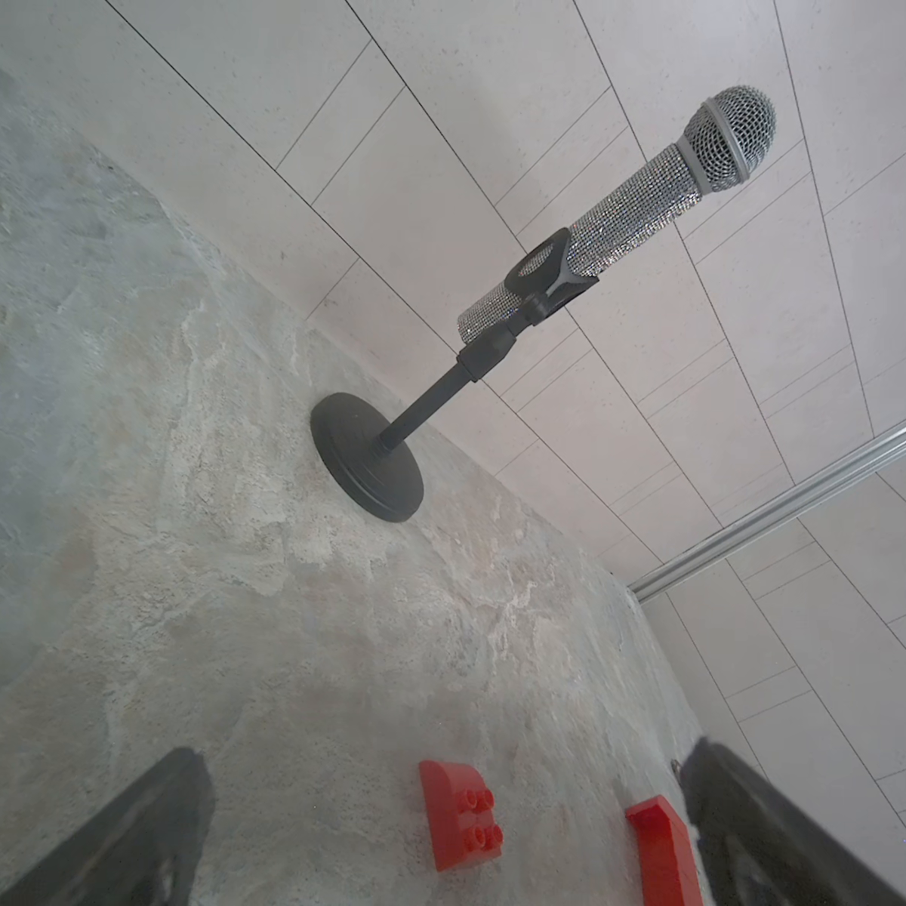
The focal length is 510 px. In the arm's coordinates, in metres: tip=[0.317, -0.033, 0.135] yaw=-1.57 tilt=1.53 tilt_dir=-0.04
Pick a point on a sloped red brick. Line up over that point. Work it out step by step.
Sloped red brick: at (461, 815)
Going straight down, the gripper lands: below the picture
Gap right in the picture ~ 0.124 m
Gap up in the picture ~ 0.077 m
Picture right, in the arm's axes = (cos(yaw), sin(yaw)) = (cos(-1.57), sin(-1.57)) = (0.001, -1.000)
Picture up, in the arm's axes = (-sin(yaw), cos(yaw)) = (1.000, 0.001)
Move = gap right * picture right + gap up * picture up = 0.124 * (0.001, -1.000) + 0.077 * (1.000, 0.001) = (0.077, -0.124) m
Goal = tip + move = (0.317, -0.033) + (0.077, -0.124) = (0.394, -0.157) m
Length of the move = sqrt(0.077**2 + (-0.124)**2) = 0.146 m
Already lined up (within 0.02 m)? 0.146 >= 0.02, so no
